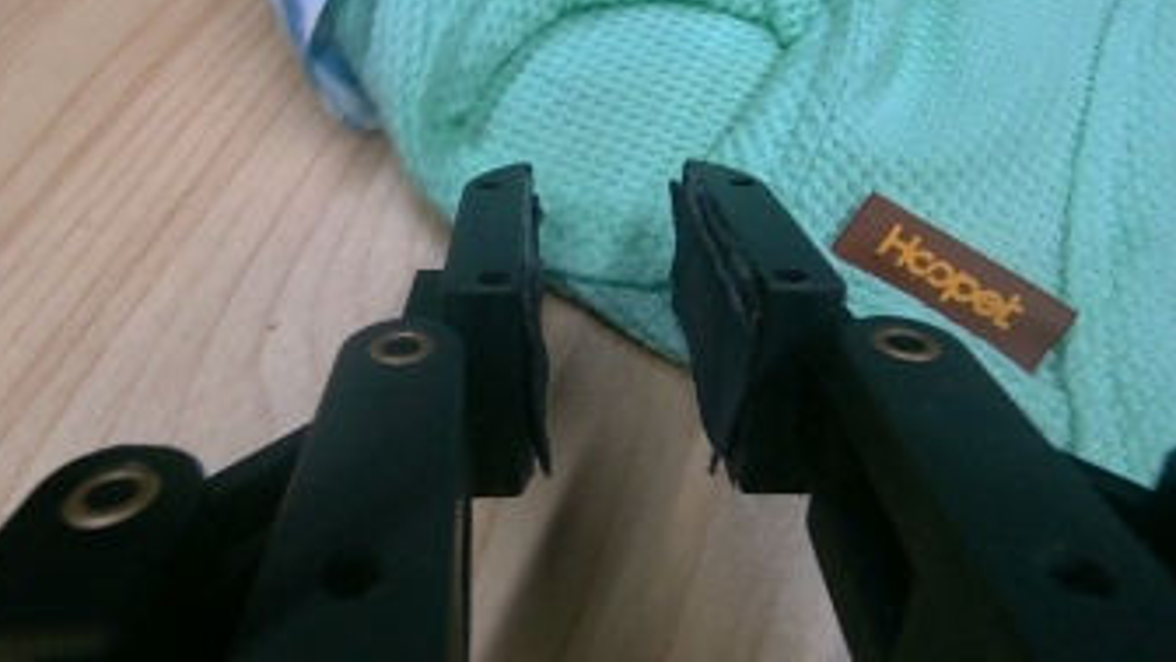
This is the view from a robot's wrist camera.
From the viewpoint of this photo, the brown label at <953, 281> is 11 cm away.
